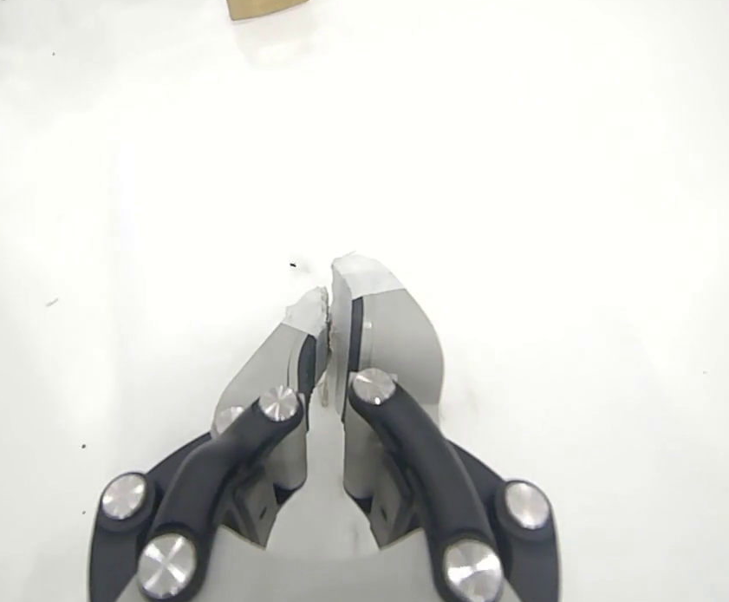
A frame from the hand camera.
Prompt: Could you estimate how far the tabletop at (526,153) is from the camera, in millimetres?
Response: Roughly 196 millimetres.

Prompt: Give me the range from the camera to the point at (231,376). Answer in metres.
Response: Roughly 0.15 metres.

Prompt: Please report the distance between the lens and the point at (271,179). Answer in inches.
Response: Roughly 7 inches.

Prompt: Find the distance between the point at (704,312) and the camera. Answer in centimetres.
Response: Roughly 18 centimetres.

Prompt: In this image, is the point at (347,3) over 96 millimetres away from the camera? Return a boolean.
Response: True

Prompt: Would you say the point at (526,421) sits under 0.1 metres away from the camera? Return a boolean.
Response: False

